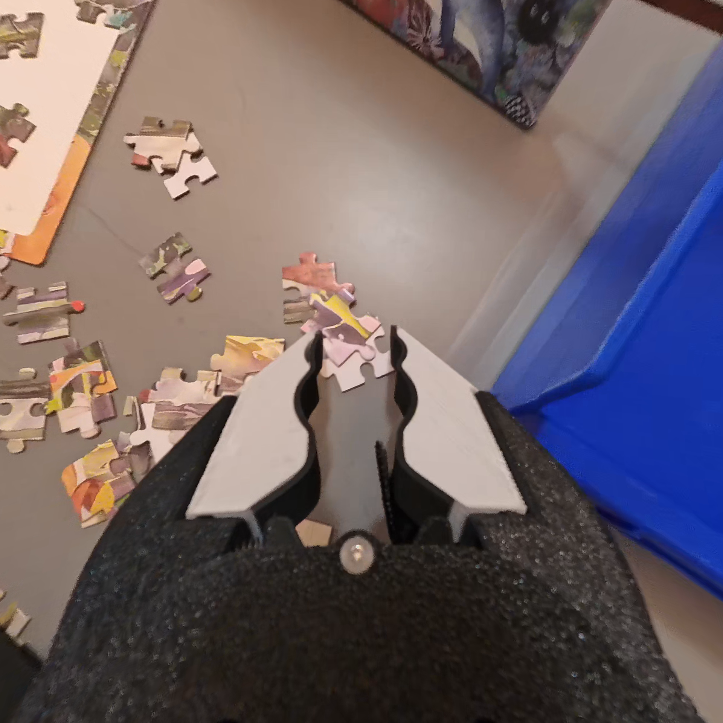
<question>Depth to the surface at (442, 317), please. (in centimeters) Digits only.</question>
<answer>16.9</answer>
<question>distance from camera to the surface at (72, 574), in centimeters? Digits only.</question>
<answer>16.3</answer>
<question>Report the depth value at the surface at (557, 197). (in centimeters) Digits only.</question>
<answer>17.4</answer>
